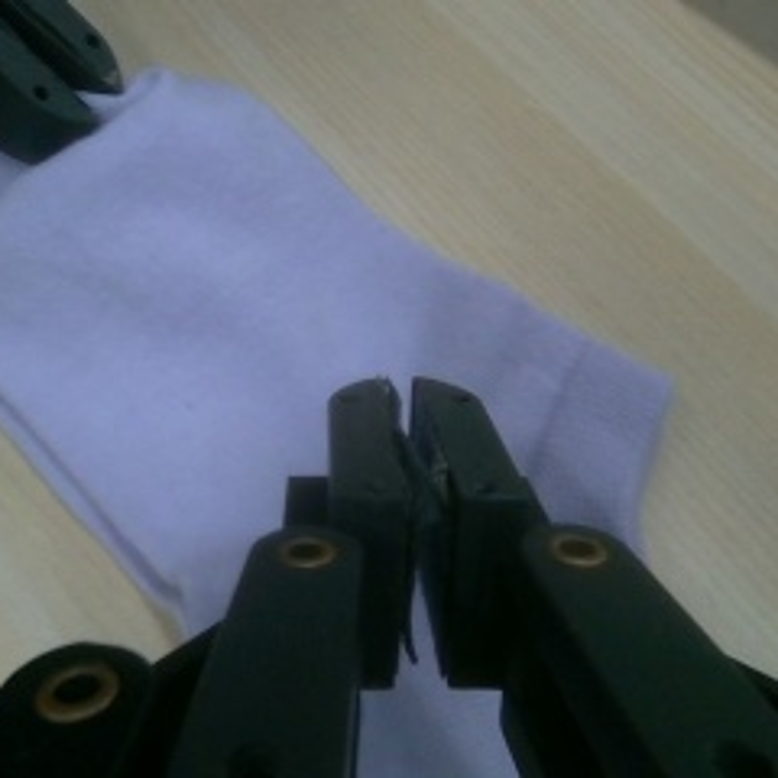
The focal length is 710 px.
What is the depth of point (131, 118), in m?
0.156
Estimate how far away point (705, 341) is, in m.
0.141
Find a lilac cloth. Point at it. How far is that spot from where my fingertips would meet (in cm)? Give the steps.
Where the fingertips would meet: at (388, 430), depth ≈ 11.2 cm
Lilac cloth: at (170, 283), depth ≈ 13.2 cm
Ahead = object depth - fingertip depth = 13.2 - 11.2 = 2.0 cm
Right of the fingertips ≈ -3.9 cm
Down from the fingertips ≈ -2.6 cm
Distance = √(ahead² + right² + down²) = √(2.0² + (-3.9)² + (-2.6)²) = 5.1 cm
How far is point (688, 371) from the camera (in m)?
0.139
